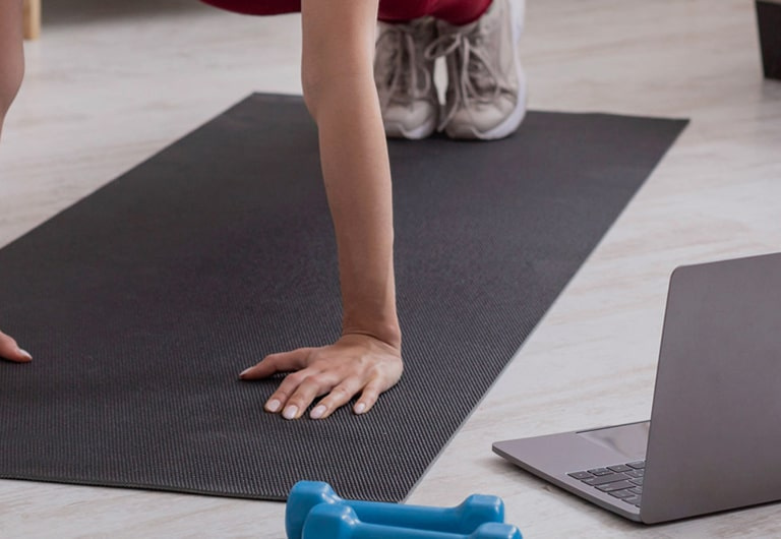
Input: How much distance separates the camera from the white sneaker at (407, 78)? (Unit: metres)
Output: 2.40 metres
